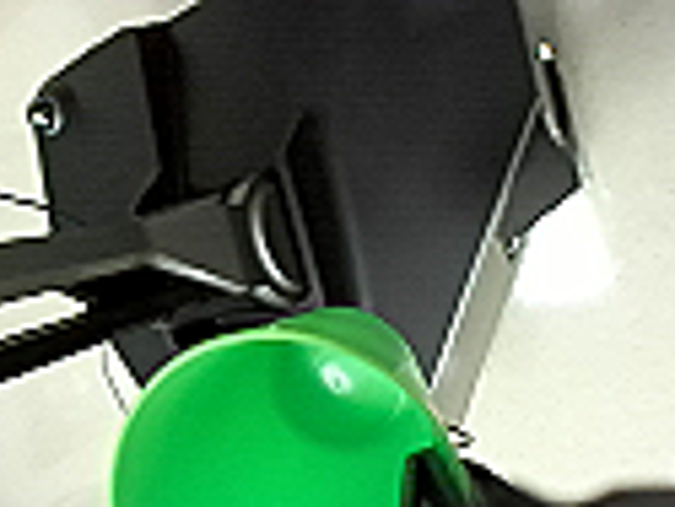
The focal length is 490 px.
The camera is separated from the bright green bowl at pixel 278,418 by 7in.
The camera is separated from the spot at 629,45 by 23in.
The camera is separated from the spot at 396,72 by 17in.
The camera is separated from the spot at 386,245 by 17in.
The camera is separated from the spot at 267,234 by 17in.
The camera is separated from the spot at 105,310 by 14in.
